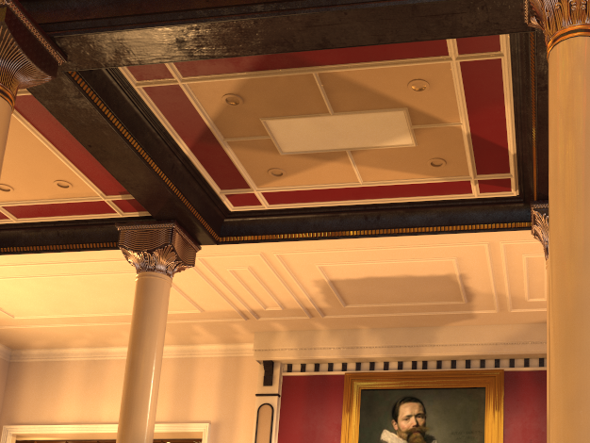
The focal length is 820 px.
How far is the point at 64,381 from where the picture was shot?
1467 cm

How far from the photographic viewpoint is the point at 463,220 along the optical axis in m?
8.62

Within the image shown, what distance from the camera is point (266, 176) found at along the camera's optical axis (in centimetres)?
859

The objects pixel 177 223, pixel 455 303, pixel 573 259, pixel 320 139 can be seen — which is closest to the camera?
pixel 573 259

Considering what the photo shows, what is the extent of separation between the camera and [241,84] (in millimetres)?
7271

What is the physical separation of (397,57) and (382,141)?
1195 millimetres

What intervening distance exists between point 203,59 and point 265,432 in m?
7.69

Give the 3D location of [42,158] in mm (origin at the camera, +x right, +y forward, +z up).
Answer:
(-2414, 8694, 542)

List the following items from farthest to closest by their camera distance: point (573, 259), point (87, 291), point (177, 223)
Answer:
point (87, 291) → point (177, 223) → point (573, 259)

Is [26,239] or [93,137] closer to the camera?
[93,137]

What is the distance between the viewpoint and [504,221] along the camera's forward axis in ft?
27.9

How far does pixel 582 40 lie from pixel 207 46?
2692 millimetres

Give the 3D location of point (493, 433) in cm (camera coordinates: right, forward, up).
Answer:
(298, 1180, -311)

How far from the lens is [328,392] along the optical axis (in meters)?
12.9

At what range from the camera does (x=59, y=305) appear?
1287 centimetres

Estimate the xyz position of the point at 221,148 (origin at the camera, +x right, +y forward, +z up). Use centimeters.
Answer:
(-68, 820, 65)

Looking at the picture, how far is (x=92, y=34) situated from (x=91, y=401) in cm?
927

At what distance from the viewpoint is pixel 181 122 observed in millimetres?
7866

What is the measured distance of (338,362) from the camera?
13093 millimetres

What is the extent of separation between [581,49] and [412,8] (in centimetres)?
130

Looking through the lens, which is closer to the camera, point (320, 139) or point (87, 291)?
point (320, 139)

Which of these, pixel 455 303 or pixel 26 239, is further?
pixel 455 303

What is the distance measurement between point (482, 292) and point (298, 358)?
3331mm
